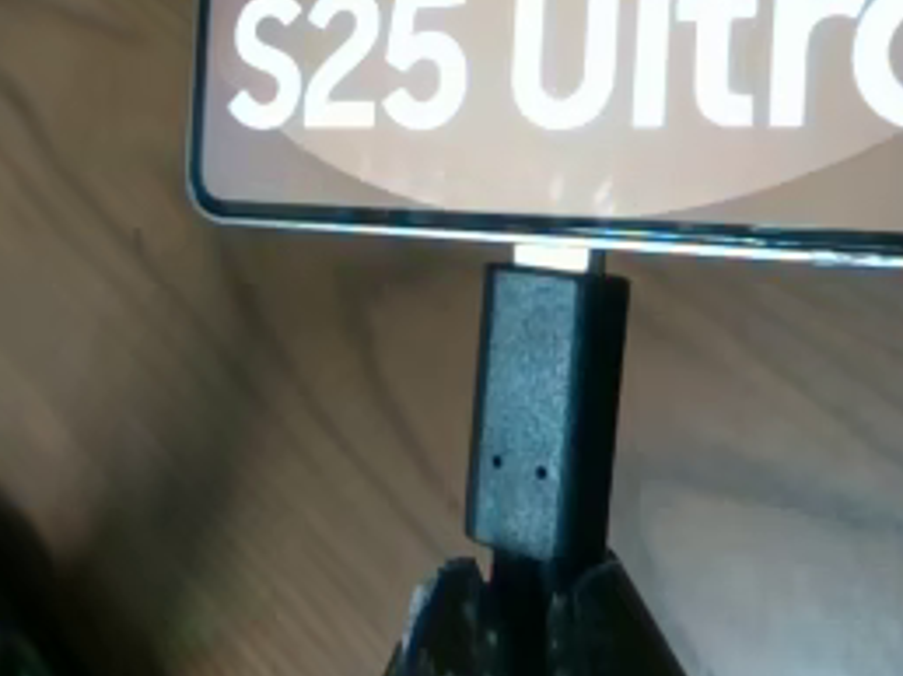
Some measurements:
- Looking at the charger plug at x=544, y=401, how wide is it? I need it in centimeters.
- 1.2 centimeters.
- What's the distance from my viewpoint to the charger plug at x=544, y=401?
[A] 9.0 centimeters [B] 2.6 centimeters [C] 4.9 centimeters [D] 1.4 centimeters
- A
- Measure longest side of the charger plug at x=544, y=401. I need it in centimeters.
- 2.3 centimeters.
